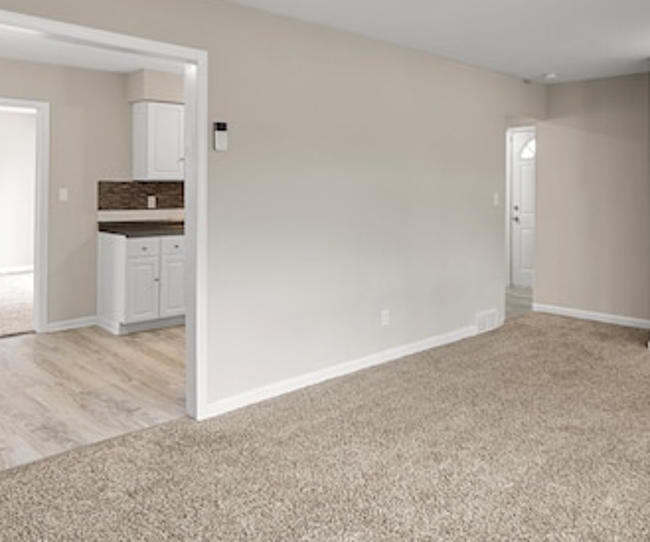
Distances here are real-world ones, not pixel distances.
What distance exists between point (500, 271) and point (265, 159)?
116 inches

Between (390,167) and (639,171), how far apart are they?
2.65 m

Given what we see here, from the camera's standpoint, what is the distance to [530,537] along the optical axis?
250 centimetres

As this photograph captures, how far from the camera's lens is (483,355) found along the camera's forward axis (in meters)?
5.06

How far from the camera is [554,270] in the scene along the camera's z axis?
21.2 feet

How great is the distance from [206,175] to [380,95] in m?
1.66

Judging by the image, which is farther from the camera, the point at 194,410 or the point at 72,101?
the point at 72,101

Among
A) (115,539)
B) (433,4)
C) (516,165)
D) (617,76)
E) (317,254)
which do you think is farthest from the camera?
(516,165)

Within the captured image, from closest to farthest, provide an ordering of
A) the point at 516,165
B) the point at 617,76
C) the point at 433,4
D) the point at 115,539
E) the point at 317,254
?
the point at 115,539
the point at 433,4
the point at 317,254
the point at 617,76
the point at 516,165

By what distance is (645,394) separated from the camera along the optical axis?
3.99m

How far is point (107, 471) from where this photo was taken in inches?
128

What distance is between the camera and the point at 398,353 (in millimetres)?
5060

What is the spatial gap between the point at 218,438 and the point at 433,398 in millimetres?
1363

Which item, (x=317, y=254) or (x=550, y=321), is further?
(x=550, y=321)

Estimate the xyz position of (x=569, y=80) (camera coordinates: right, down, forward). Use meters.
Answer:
(2.54, -1.97, 5.96)

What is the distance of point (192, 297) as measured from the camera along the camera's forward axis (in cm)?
379

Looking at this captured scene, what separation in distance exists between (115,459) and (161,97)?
155 inches

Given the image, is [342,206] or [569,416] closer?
[569,416]

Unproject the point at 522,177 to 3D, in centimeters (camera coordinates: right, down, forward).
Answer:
(271, -129, 811)

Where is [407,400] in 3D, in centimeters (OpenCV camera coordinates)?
(55, 81, 407)

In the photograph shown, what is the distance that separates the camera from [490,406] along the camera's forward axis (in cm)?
391

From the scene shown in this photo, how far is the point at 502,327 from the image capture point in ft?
19.5

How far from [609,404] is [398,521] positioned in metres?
1.90
